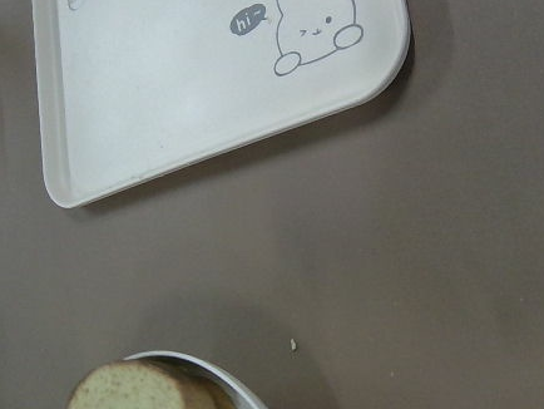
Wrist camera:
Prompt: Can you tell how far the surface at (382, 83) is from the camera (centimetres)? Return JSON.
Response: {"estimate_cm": 28.7}

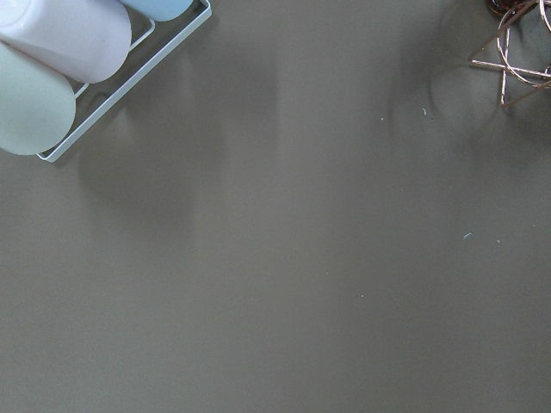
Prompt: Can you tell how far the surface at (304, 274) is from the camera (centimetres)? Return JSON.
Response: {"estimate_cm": 40.2}

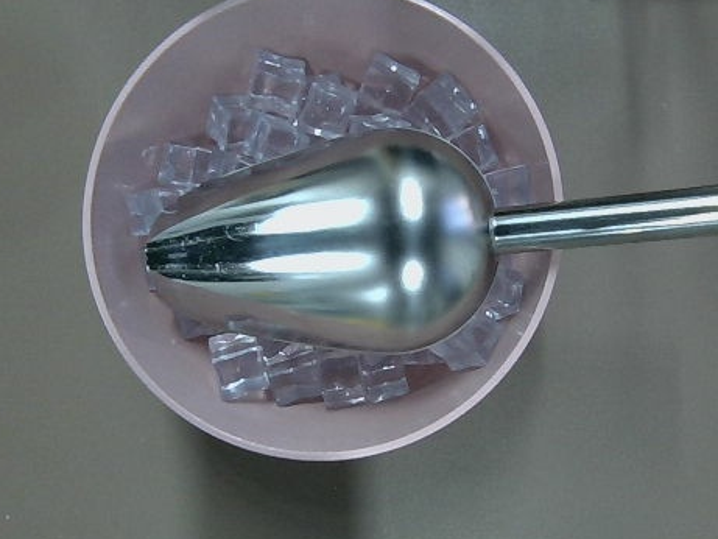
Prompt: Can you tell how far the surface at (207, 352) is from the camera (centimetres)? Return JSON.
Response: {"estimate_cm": 33.8}

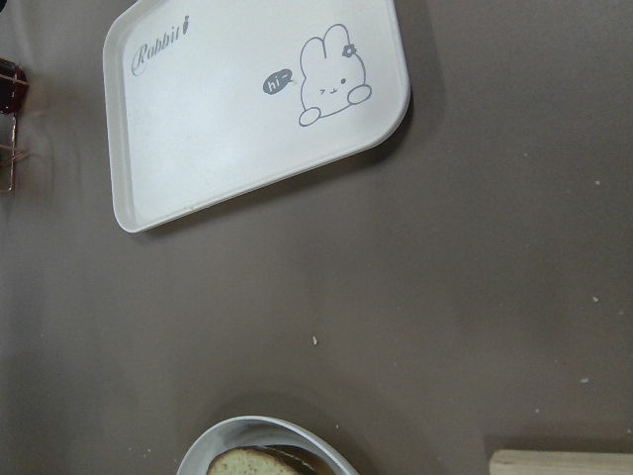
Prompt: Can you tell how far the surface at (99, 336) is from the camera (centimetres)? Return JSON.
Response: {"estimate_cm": 46.7}

